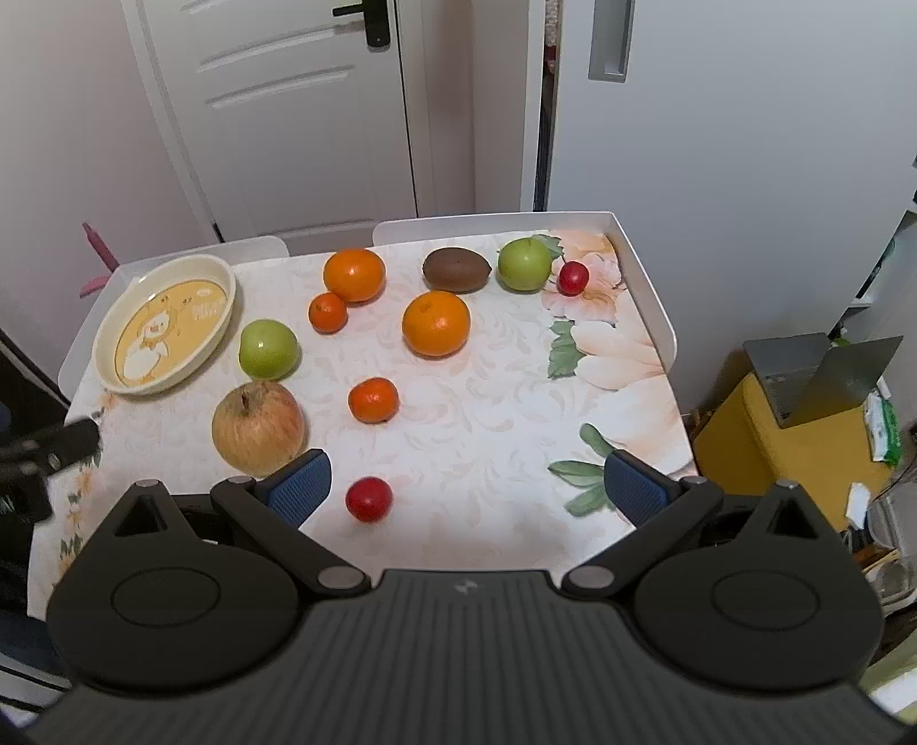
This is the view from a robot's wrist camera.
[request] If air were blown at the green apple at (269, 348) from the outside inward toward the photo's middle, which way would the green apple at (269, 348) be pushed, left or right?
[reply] right
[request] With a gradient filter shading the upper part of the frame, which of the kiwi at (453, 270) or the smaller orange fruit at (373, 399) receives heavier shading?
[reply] the kiwi
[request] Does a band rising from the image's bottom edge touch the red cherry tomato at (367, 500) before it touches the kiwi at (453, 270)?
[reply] yes
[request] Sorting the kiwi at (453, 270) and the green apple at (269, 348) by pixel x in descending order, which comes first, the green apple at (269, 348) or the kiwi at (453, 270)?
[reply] the kiwi
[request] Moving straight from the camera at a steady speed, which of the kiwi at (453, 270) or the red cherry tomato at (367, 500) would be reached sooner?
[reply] the red cherry tomato
